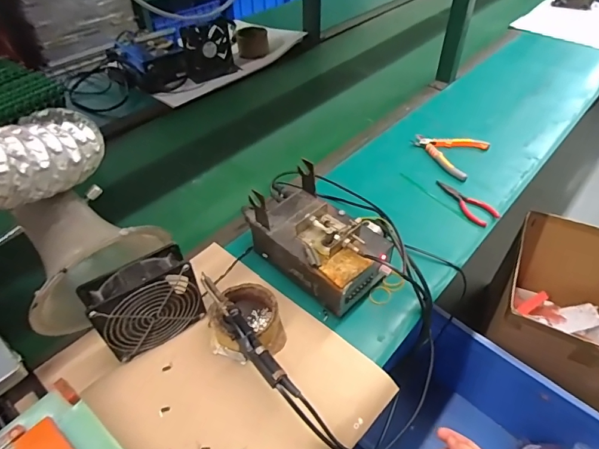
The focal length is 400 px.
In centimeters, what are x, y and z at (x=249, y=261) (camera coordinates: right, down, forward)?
(-7.6, 5.8, 62.7)

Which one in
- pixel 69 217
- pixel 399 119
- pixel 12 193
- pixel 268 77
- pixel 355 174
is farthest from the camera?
pixel 268 77

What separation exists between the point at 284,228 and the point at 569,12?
1.50 meters

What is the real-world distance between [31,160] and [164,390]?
29.3cm

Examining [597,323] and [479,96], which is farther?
[597,323]

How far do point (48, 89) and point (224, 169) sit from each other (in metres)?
0.37

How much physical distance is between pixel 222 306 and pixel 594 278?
128.0 cm

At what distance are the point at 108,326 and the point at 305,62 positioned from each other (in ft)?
3.25

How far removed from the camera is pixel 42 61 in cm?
211.0

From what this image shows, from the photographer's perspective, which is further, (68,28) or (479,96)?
(68,28)

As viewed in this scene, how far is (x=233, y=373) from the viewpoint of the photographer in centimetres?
50.1

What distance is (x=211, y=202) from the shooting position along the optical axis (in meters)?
0.74

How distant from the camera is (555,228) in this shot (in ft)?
4.12

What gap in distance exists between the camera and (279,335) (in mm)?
534

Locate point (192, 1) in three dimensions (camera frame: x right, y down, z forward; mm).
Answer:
(-656, -1370, 2530)

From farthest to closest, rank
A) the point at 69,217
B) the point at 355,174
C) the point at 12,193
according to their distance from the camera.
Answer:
the point at 355,174 → the point at 69,217 → the point at 12,193

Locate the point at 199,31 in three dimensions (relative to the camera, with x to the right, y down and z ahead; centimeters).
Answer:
(-24.5, -47.8, 101.8)

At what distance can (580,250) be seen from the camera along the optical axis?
124.7 cm

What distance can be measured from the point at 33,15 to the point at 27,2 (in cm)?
6.6

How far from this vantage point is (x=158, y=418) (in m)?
0.46

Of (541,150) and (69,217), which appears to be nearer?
(69,217)

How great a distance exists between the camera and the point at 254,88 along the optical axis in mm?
1109

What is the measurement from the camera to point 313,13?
3.882 ft
